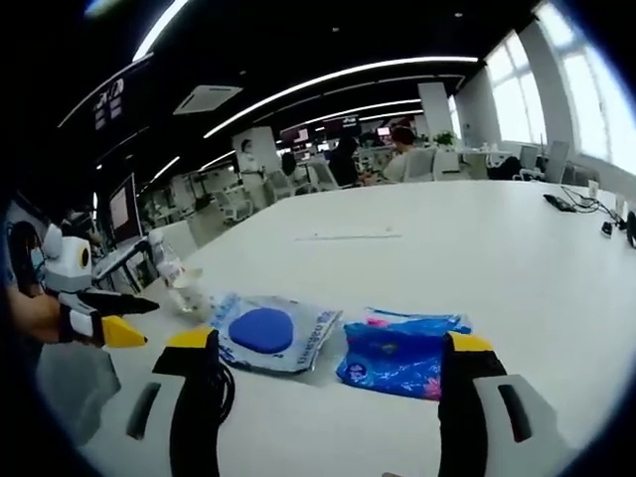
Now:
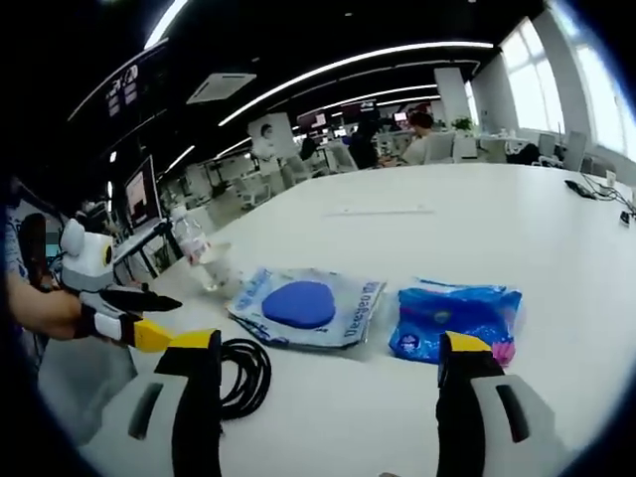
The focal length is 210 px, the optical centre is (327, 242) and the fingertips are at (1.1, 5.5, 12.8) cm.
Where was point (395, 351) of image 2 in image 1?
[342, 378]
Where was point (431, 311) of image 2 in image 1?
[378, 343]
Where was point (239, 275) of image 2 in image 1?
[211, 300]
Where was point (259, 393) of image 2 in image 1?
[224, 407]
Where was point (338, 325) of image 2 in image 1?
[293, 352]
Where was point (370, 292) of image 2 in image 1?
[323, 322]
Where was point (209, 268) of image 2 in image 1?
[182, 293]
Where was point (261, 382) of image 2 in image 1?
[225, 399]
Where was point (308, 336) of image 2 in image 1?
[267, 360]
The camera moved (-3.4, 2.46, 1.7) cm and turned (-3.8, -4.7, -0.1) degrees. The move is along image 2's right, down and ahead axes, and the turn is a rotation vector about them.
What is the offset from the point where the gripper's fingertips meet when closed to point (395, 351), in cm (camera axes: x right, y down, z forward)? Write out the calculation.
In image 1: (342, 378)
Lens distortion: too large to triangulate
Depth ≈ 17.6 cm
Right of the camera ≈ 6.5 cm
Down from the camera ≈ 10.5 cm
Offset = (right, down, depth) − fingertips = (6.5, 10.5, 17.6) − (1.1, 5.5, 12.8) = (5.4, 5.0, 4.8) cm
Between the fingers? no
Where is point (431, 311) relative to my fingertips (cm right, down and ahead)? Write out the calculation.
In image 1: (378, 343)
Lens distortion: too large to triangulate
Depth ≈ 17.8 cm
Right of the camera ≈ 10.1 cm
Down from the camera ≈ 6.7 cm
Offset = (right, down, depth) − fingertips = (10.1, 6.7, 17.8) − (1.1, 5.5, 12.8) = (9.0, 1.2, 5.0) cm
Between the fingers? no
